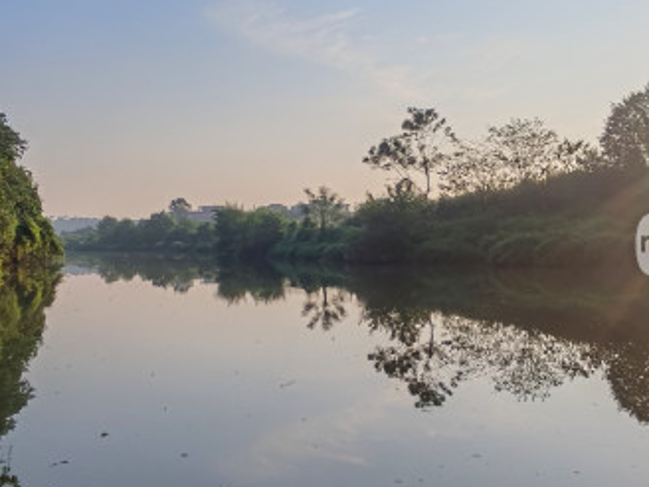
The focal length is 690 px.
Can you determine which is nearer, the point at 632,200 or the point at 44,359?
the point at 44,359

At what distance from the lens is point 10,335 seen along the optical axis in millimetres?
12952

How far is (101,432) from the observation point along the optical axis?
6617 millimetres

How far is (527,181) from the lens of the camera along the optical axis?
46.1 m

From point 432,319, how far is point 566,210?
2825 centimetres

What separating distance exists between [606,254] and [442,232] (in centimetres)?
1105

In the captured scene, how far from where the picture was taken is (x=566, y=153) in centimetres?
4642

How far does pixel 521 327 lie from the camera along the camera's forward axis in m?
14.1

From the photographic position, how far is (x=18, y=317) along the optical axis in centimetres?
1601

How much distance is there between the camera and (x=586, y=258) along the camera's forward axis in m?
34.8

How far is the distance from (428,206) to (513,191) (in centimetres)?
547

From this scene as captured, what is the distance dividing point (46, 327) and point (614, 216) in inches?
1245

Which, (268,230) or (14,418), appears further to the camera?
(268,230)

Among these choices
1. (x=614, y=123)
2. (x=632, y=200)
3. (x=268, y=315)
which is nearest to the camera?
(x=268, y=315)

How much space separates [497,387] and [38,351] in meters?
7.40

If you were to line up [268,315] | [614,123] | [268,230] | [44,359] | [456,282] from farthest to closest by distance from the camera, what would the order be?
[268,230] > [614,123] > [456,282] > [268,315] > [44,359]

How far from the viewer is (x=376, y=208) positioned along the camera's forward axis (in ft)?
153

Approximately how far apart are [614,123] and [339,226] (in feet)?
72.8

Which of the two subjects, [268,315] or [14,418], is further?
[268,315]

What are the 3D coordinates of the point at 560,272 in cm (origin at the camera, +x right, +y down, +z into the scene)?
(1070, 131, 3248)

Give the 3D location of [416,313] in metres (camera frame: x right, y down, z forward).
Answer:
(2.22, 1.73, 17.29)

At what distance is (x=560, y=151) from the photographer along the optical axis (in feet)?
153

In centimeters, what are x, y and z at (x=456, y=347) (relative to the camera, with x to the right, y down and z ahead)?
(220, 176, 1194)
